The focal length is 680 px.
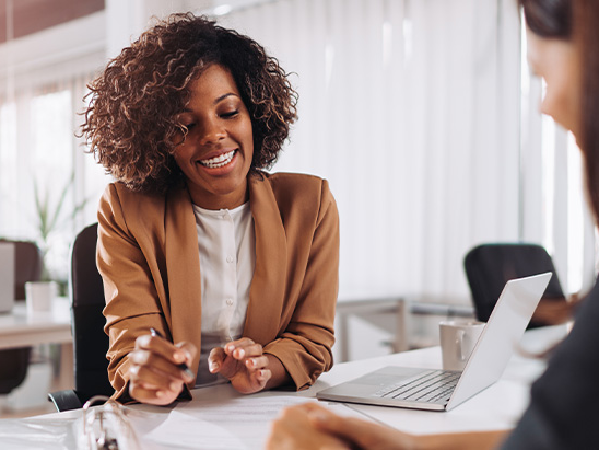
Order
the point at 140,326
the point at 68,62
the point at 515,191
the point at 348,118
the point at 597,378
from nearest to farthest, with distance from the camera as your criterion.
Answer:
the point at 597,378 → the point at 140,326 → the point at 515,191 → the point at 348,118 → the point at 68,62

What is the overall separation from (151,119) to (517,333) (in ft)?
2.66

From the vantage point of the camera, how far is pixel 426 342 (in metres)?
3.58

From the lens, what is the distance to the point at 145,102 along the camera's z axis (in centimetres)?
136

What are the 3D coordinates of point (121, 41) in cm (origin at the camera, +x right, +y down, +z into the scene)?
(-99, -102, 382)

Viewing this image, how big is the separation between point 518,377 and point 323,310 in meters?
0.41

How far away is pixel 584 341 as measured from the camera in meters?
0.45

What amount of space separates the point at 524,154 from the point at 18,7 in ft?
13.7

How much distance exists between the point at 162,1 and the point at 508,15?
1805 mm

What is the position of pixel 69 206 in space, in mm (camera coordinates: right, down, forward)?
(-1894, -153, 5655)

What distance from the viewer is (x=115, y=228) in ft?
4.39

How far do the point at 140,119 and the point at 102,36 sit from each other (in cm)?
434

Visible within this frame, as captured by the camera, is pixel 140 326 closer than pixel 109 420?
No

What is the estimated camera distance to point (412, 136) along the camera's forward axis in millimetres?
3656

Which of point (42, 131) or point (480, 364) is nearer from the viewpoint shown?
point (480, 364)

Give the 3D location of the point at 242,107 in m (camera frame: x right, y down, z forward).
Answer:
(-0.12, -0.24, 1.42)

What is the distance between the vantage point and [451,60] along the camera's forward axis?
3481 millimetres

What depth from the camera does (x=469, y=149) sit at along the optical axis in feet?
11.2

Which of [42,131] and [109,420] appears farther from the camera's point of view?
[42,131]

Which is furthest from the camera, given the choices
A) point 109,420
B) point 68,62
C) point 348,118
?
point 68,62

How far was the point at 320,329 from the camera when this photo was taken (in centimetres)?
140

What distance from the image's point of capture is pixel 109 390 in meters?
1.48

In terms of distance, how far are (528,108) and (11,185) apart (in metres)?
4.65
